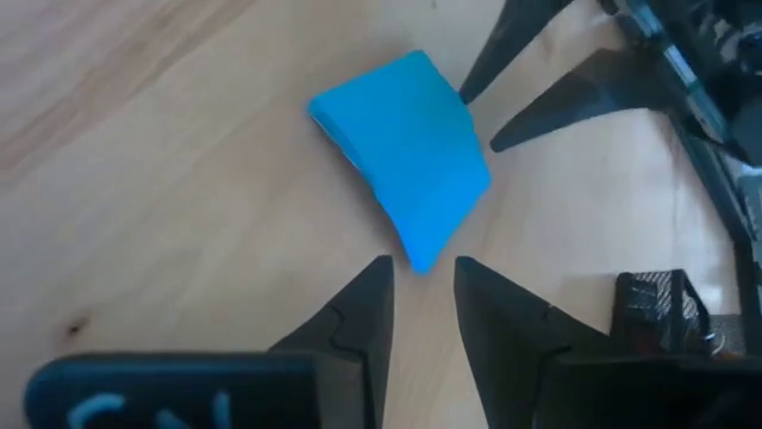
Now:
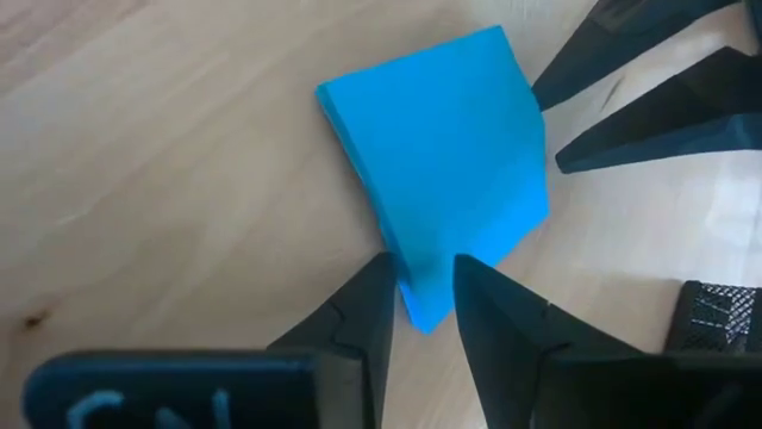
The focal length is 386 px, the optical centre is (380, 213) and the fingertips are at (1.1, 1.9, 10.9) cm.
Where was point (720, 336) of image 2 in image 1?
[652, 316]
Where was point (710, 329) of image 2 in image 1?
[643, 312]
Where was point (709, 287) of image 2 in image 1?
[637, 276]
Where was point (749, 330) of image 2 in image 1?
[672, 308]
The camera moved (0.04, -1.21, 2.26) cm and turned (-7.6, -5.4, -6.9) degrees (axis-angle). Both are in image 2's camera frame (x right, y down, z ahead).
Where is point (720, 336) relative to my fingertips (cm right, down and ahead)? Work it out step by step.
In image 1: (652, 316)
Lens distortion: small
Without the rotation = (652, 316) rotated by (7.6, 5.4, 6.9) degrees = (688, 303)
Shift in y = 303 - 336 = -33 px
Pixels from centre = 303 - 213 = 90 px
Depth = (focal length * move down - pixels from centre * move ahead) / shift = (386 * (-1.21) - 90 * 2.26) / (-33) = (-467.06 - 203.4) / (-33) = -670.46 / (-33) = 20.3 cm
Right of the camera ~ 18.2 cm
Down from the camera ~ 6.6 cm
From the fingertips = (right, down, depth) - fingertips = (18.2, 6.6, 20.3) - (1.1, 1.9, 10.9) = (17.1, 4.7, 9.4) cm
Is that point where the fingertips would close? no
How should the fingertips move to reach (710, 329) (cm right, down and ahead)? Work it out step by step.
In image 1: (643, 312)
Lens distortion: small
Without the rotation = (643, 312) rotated by (7.6, 5.4, 6.9) degrees = (679, 298)
Shift in x = 679 - 710 = -31 px
Pixels from centre = 679 - 380 = 299 px
Depth = (focal length * move right - pixels from centre * move ahead) / shift = (386 * 0.04 - 299 * 2.26) / (-31) = (15.44 - 675.74) / (-31) = -660.3 / (-31) = 21.3 cm
Right of the camera ~ 18.5 cm
Down from the camera ~ 6.5 cm
From the fingertips = (right, down, depth) - fingertips = (18.5, 6.5, 21.3) - (1.1, 1.9, 10.9) = (17.4, 4.6, 10.4) cm
Is that point where the fingertips would close? no
